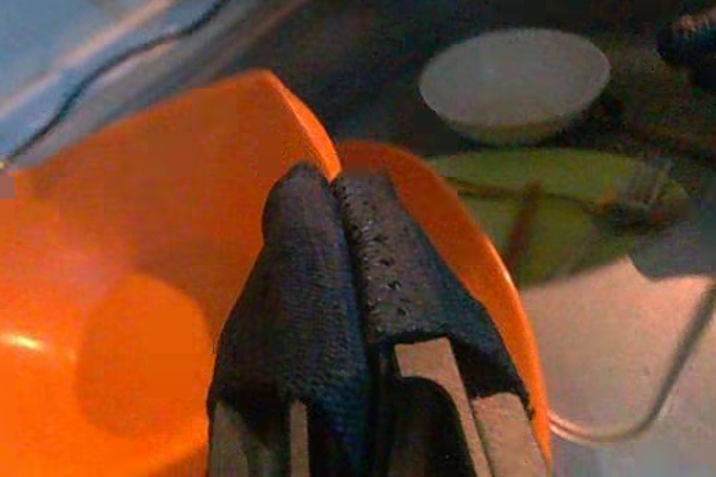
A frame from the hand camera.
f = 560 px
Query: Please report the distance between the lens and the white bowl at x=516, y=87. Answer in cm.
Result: around 51cm
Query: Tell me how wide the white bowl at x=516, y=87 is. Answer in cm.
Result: around 16cm
